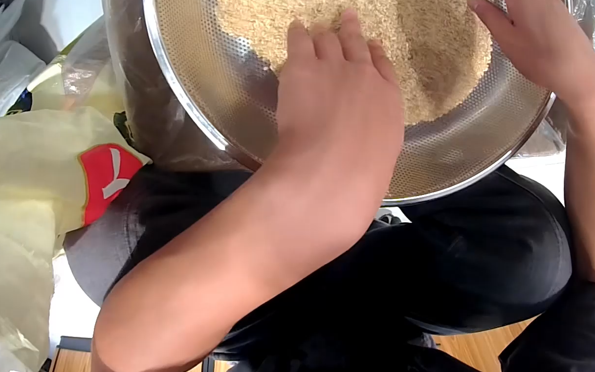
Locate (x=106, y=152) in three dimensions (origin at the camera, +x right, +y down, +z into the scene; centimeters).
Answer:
(-14.2, -2.2, 18.8)

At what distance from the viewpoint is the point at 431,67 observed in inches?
10.37

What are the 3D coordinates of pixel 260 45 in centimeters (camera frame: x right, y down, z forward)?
(-3.6, -13.2, 25.9)

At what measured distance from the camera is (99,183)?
0.173 metres

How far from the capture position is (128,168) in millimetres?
207

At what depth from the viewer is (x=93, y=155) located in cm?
17.4

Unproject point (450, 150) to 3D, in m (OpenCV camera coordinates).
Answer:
(0.137, -0.031, 0.244)

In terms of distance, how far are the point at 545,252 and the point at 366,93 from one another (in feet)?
0.673

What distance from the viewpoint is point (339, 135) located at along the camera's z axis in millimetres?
142

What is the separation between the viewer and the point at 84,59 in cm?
31.3

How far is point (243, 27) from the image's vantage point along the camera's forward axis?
24.5 cm

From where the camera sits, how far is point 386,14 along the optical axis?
24.1 centimetres

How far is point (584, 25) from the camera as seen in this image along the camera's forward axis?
18.3cm
